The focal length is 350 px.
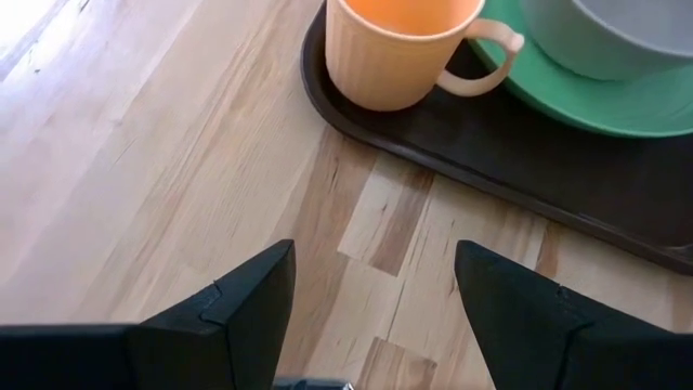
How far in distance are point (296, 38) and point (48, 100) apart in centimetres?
18.4

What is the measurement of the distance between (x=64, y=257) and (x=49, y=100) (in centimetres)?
11.5

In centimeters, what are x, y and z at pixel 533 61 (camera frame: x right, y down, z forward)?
(14.8, -11.0, 27.9)

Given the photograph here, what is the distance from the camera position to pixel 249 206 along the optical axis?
0.240 meters

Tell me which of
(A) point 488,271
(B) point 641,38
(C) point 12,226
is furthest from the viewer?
(B) point 641,38

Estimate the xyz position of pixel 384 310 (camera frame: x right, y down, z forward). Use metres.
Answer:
(0.023, 0.074, 0.229)

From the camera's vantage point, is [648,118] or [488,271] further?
[648,118]

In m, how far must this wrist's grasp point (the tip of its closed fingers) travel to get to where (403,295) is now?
0.134

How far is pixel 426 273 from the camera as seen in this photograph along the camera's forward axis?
23.8cm

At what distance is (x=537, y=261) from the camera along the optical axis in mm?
245

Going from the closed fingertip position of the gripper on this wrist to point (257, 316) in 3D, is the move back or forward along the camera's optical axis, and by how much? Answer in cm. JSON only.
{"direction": "back", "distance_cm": 3.6}

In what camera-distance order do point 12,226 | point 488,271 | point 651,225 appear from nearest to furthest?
point 488,271
point 12,226
point 651,225

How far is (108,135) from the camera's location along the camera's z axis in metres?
0.244

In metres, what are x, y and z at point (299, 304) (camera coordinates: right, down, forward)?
(-0.032, 0.069, 0.226)

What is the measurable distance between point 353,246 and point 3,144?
24.8 cm

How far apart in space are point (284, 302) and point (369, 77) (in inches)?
6.28

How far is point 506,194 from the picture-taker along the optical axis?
0.239 m

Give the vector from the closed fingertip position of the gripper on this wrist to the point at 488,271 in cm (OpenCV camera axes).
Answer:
(2.4, -0.1, -2.4)

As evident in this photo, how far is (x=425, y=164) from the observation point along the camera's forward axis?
243mm

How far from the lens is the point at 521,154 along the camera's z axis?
0.862 feet

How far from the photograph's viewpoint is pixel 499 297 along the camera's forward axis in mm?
82

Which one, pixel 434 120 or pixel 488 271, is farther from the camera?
pixel 434 120

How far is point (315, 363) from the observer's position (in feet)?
0.715

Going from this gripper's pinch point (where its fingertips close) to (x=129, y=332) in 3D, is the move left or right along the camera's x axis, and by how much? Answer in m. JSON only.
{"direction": "left", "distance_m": 0.034}

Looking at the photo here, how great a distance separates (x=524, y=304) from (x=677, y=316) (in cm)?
26.4

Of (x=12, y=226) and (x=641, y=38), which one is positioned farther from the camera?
(x=641, y=38)

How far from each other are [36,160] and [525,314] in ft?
0.990
